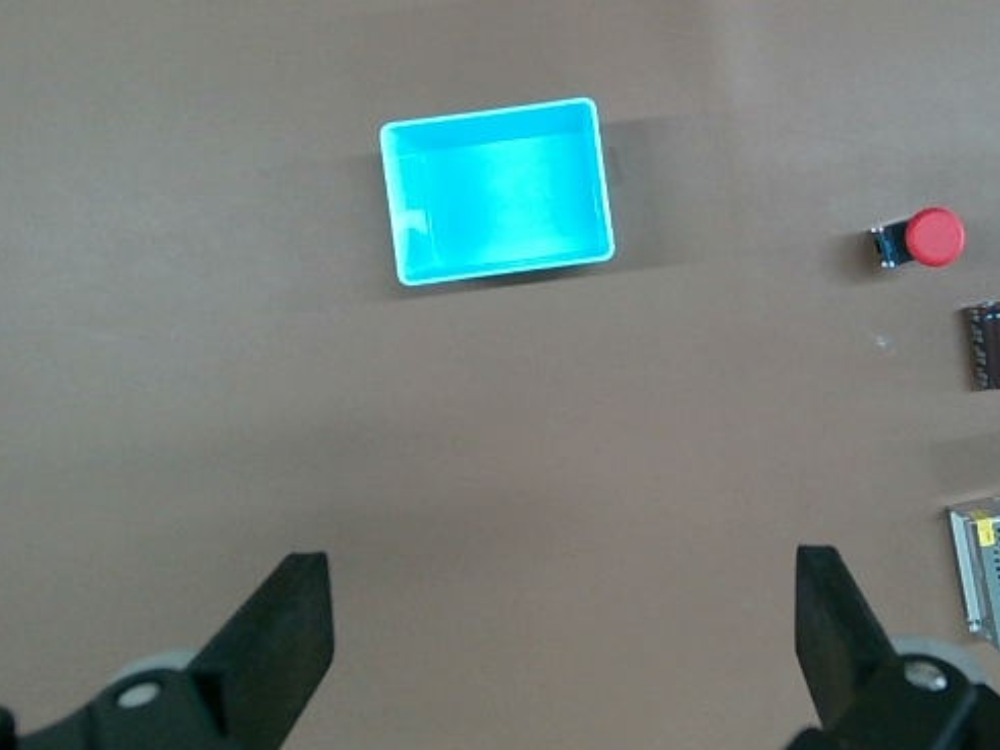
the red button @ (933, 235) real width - 0.039 meters
